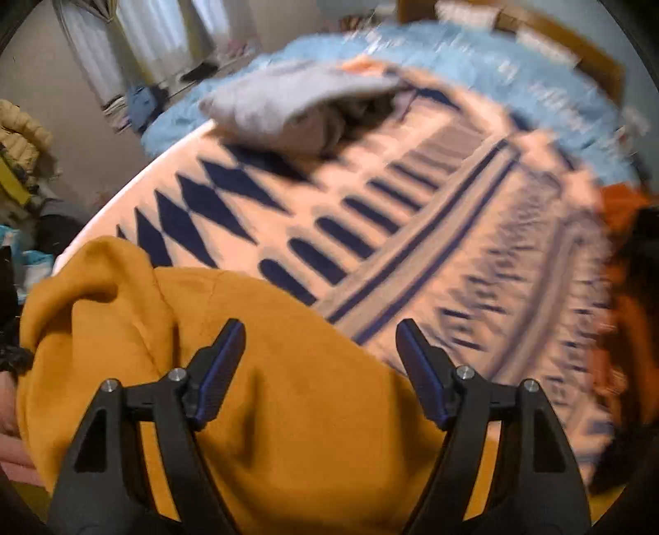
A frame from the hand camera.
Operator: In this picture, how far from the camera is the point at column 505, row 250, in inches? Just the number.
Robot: 6.4
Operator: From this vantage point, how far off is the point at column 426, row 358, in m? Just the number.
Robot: 0.084
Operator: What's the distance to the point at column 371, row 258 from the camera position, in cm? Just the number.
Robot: 18.9
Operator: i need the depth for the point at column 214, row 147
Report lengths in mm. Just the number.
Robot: 325
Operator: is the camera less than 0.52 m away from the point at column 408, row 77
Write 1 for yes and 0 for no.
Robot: 1
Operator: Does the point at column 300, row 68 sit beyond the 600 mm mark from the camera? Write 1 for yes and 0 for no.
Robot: 0
